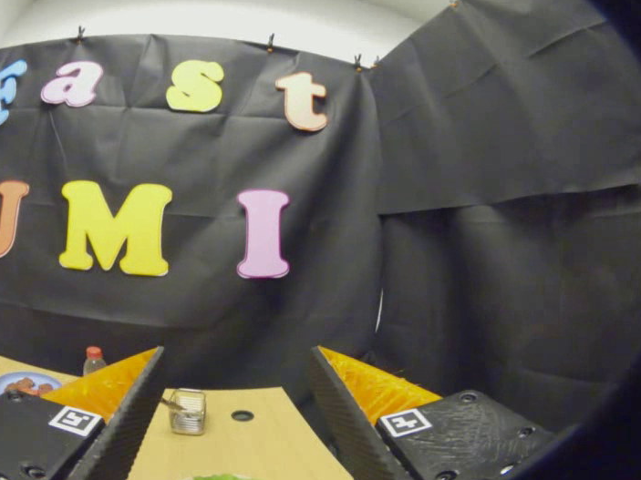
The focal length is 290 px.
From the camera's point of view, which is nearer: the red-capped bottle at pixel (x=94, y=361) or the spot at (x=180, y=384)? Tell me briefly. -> The red-capped bottle at pixel (x=94, y=361), it seems.
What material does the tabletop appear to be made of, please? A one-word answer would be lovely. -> Wood
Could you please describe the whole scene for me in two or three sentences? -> A two-fingered gripper with orange inner surfaces and black-and-white square markers reaches over a light wooden table. On the table are a small glass-like container, a bottle with a red cap and part of a plate holding some brownish food. Behind it hangs a black cloth backdrop decorated with large colourful letters.
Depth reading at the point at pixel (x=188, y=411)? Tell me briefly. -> Depth: 48.6 cm.
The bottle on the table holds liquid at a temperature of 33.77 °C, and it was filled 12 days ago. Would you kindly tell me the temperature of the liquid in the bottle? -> The liquid in the bottle is at 33.77 °C.
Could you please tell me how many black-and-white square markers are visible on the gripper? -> There are two square markers on the gripper.
